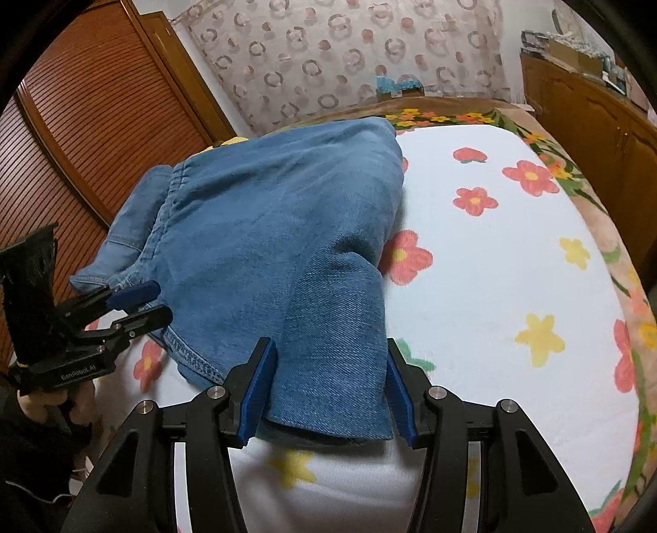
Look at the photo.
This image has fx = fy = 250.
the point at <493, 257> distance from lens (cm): 14.0
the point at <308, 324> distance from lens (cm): 11.0
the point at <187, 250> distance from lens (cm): 21.7
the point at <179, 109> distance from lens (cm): 85.1
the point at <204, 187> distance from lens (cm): 25.0
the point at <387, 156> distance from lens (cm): 17.3
